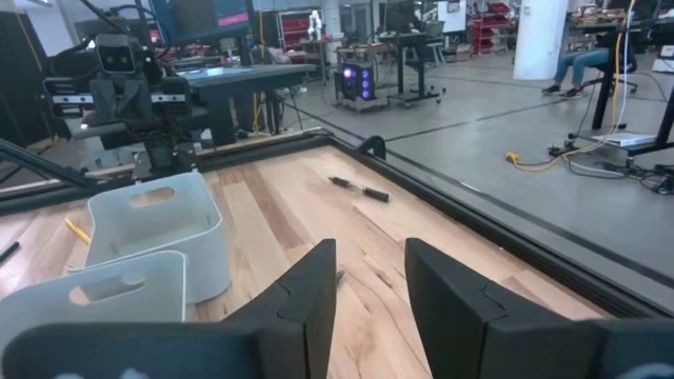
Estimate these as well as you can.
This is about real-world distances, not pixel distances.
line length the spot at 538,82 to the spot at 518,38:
29 in
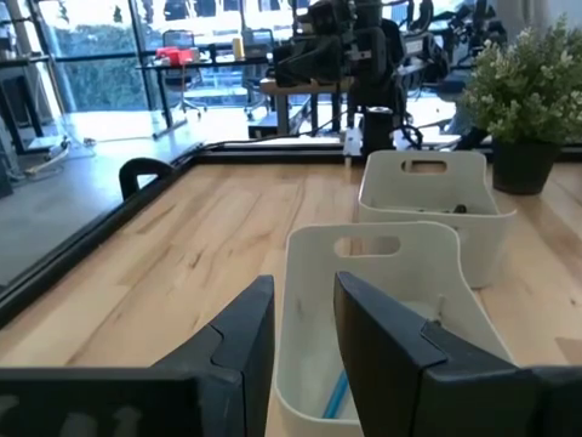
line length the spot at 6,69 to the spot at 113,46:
43 in
